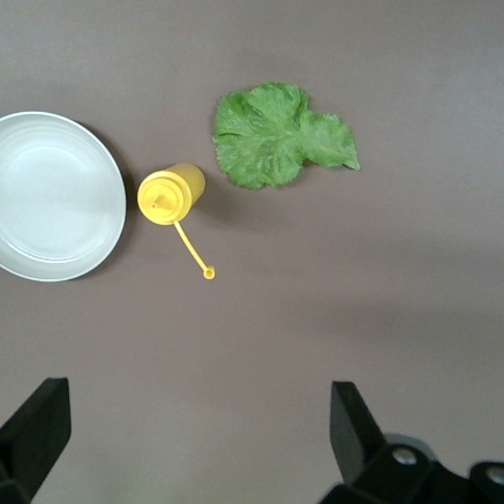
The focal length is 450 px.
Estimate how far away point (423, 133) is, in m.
0.503
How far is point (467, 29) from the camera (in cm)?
47.7
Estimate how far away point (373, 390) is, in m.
0.577
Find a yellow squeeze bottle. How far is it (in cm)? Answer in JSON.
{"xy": [171, 195], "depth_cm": 37.7}
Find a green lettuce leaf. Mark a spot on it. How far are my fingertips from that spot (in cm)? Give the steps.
Where the fingertips would meet: pixel (204, 391), depth ≈ 16.4 cm
Green lettuce leaf: pixel (279, 136), depth ≈ 49.7 cm
Ahead = object depth - fingertip depth = 49.7 - 16.4 = 33.3 cm
Right of the fingertips ≈ 6.2 cm
Down from the fingertips ≈ -16.3 cm
Total distance = √(ahead² + right² + down²) = √(33.3² + 6.2² + (-16.3)²) = 37.6 cm
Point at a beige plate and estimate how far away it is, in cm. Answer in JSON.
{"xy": [40, 195], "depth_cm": 53.1}
